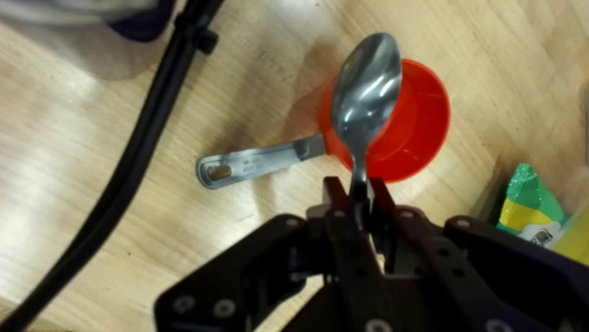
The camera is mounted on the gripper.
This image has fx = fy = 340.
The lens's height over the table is 20.2 cm.
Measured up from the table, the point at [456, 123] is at 0.0 cm.
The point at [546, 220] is 4.0 cm above the table.
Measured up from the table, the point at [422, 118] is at 3.0 cm.
